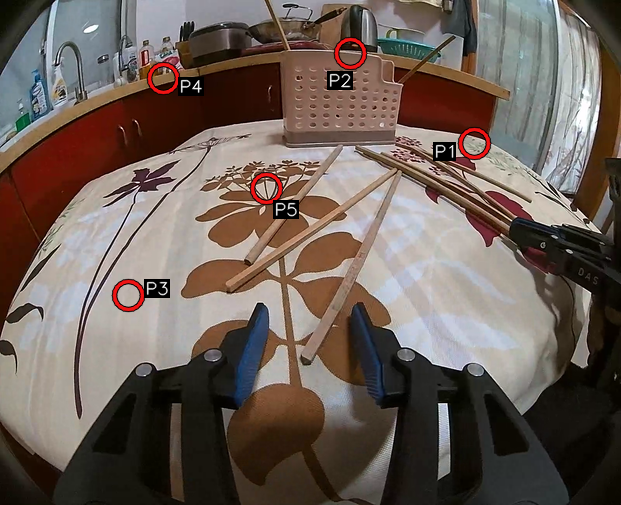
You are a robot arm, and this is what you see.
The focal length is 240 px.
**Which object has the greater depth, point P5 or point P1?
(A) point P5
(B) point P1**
(B) point P1

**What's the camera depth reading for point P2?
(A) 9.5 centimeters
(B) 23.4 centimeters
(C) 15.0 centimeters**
(B) 23.4 centimeters

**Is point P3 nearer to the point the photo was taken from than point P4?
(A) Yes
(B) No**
(A) Yes

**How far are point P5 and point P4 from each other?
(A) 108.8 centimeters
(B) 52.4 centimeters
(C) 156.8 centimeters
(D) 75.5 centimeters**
(D) 75.5 centimeters

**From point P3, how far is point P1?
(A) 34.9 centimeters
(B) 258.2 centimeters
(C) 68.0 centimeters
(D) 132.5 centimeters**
(C) 68.0 centimeters

